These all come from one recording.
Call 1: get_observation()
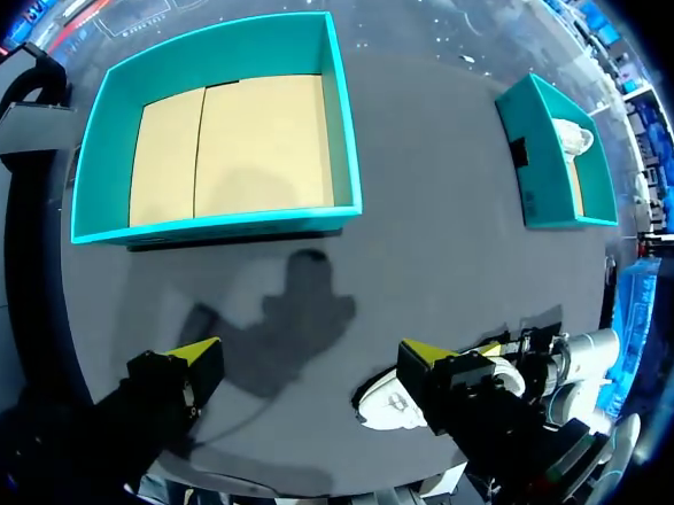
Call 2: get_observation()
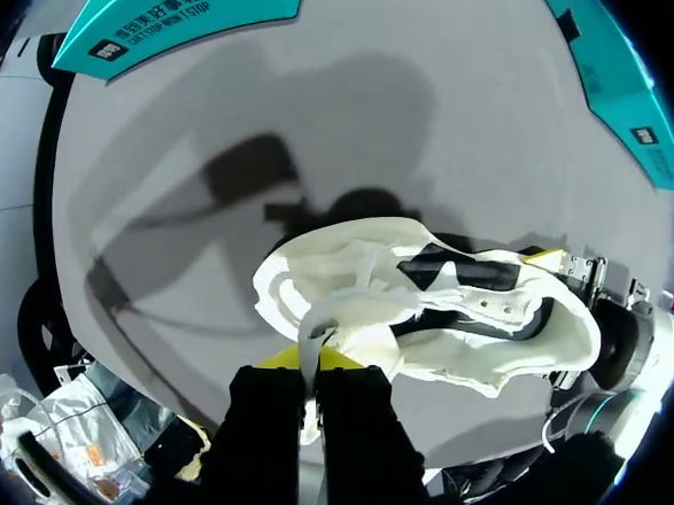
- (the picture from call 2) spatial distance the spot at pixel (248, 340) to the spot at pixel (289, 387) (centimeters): 19.6
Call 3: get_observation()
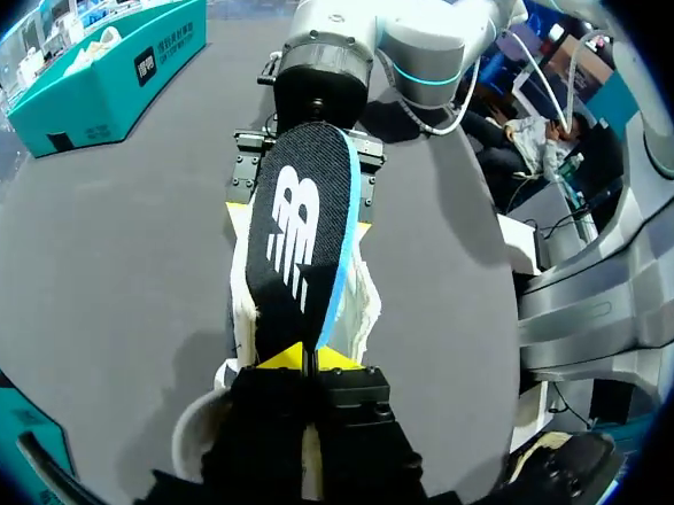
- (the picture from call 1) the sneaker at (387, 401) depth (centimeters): 30.7
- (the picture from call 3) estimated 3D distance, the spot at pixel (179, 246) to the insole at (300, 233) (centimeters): 16.6
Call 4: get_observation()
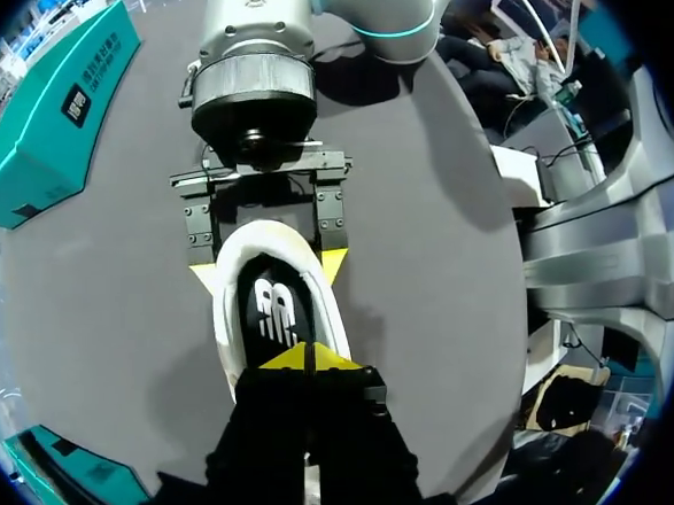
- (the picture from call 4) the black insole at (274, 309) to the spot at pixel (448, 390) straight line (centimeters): 23.0
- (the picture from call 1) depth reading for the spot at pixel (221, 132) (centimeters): 32.4
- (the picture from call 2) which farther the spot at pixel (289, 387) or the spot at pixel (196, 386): spot at pixel (196, 386)
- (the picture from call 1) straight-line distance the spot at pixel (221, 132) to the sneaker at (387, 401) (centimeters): 49.0
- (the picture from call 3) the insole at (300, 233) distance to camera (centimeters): 11.1
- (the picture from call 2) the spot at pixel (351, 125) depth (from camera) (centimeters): 19.3
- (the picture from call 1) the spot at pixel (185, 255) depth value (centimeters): 32.3
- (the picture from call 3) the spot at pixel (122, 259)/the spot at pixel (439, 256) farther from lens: spot at pixel (439, 256)
